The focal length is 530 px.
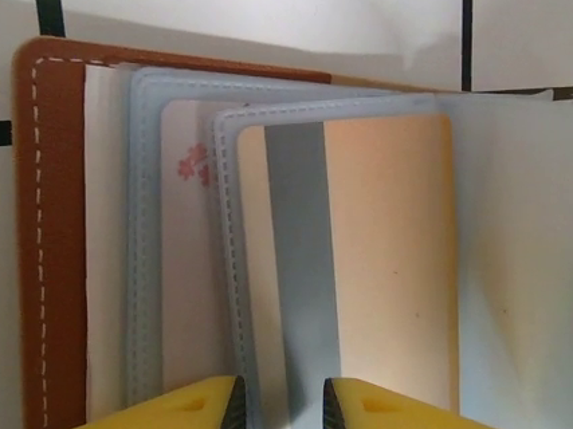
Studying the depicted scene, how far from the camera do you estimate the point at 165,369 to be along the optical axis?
91mm

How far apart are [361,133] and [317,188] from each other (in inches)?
0.61

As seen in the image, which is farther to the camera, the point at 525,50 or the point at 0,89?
the point at 525,50

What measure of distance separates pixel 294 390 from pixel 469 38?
97 mm

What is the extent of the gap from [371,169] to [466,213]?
0.032 metres

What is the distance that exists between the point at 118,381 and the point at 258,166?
4.4 centimetres

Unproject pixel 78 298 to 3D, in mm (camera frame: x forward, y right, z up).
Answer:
(87, -34, -14)

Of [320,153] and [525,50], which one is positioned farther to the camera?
[525,50]

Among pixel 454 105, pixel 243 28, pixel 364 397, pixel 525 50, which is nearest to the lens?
pixel 364 397

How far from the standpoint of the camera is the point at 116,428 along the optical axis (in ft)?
0.235

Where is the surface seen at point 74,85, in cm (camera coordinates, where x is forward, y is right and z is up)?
(8.2, -3.3, 2.0)

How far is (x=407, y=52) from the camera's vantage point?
0.410ft

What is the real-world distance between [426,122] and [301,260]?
0.145 feet

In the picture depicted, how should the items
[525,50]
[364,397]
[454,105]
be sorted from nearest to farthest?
[364,397], [454,105], [525,50]

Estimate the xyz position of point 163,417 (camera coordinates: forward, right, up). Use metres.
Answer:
(0.074, -0.017, -0.029)

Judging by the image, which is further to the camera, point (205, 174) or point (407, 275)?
point (407, 275)

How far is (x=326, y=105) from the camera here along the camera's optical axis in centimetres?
10.0

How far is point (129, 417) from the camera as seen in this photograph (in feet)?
0.244

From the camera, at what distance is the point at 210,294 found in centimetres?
9.3

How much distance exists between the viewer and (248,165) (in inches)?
3.61

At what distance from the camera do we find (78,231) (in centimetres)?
8.5

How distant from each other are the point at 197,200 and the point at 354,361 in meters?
0.049

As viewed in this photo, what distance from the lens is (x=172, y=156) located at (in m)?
0.086
